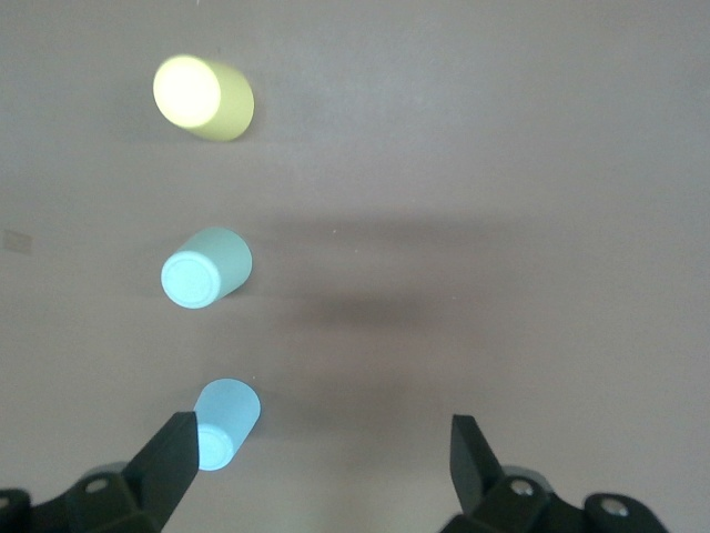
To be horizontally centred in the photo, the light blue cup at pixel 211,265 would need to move right.
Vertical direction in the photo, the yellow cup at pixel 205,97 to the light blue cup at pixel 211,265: down.
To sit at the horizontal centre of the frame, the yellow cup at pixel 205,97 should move right.
